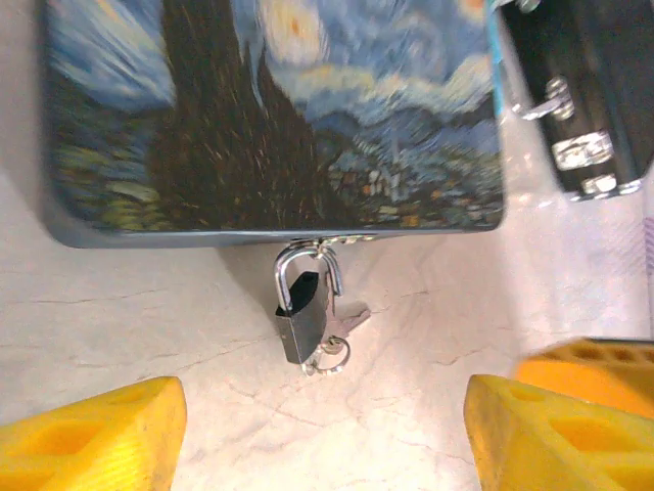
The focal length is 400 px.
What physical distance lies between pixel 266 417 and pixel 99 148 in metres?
0.142

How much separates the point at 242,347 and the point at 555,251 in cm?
32.7

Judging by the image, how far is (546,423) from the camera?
6.7cm

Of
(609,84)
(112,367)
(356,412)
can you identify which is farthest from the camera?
(609,84)

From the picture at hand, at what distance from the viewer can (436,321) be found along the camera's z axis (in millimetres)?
262

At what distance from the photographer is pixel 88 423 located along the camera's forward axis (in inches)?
2.75

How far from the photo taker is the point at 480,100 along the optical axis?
17.4cm

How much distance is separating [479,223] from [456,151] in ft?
0.103

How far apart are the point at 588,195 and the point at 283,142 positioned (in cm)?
36.7

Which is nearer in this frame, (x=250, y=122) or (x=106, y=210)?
(x=106, y=210)

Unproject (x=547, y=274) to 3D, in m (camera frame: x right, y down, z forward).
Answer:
(0.206, 0.025, 0.363)

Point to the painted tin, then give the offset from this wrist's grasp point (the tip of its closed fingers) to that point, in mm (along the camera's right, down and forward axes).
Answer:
(266, 112), offset (-16, -71, 15)

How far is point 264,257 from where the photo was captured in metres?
0.189

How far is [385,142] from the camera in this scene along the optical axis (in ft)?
0.442

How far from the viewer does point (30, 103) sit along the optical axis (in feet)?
0.452

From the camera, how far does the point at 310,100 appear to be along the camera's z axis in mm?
117

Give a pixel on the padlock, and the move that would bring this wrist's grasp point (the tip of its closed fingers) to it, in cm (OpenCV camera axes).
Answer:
[298, 325], offset (-1.0, -0.2, 7.6)

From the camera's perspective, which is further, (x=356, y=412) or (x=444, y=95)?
(x=356, y=412)

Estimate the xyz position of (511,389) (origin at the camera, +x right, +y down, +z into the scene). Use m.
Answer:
(0.039, 0.029, 0.081)
